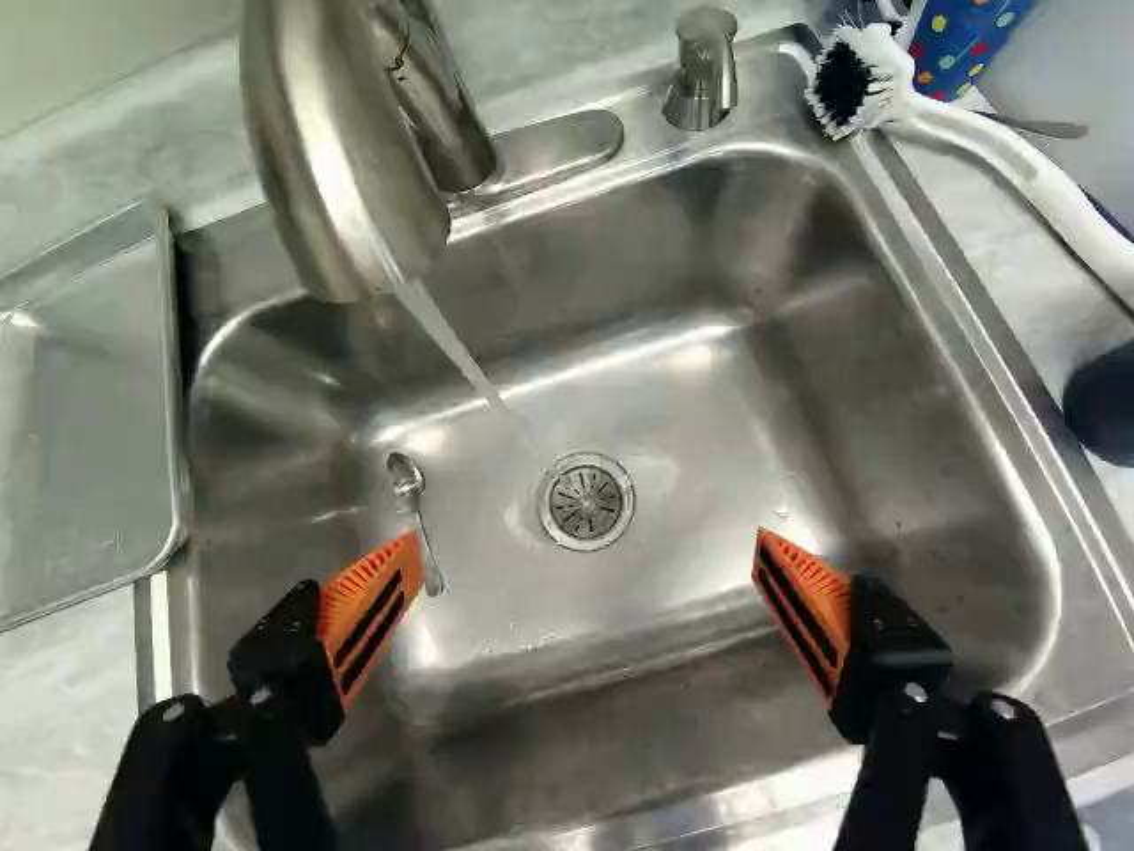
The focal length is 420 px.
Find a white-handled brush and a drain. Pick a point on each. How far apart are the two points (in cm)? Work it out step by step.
White-handled brush: at (1010, 160), depth ≈ 27.7 cm
Drain: at (585, 502), depth ≈ 50.0 cm
Difference across the image ≈ 39.2 cm
Depth difference = 50.0 − 27.7 = 22.3 cm
Total distance = √(difference across the image² + depth difference²) = √(39.2² + 22.3²) = 45.1 cm
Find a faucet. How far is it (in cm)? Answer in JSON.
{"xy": [328, 169], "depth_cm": 11.2}
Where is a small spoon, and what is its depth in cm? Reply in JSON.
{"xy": [420, 518], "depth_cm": 50.4}
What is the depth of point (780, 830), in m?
0.225
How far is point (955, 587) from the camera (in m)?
0.300
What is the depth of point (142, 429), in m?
0.333
